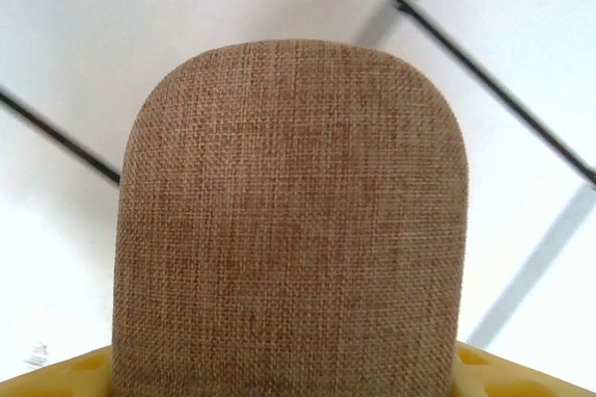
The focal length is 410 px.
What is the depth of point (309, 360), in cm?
6.2
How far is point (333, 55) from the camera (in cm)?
6.5
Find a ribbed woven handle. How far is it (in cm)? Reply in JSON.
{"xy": [293, 202], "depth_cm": 6.3}
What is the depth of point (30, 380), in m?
0.072
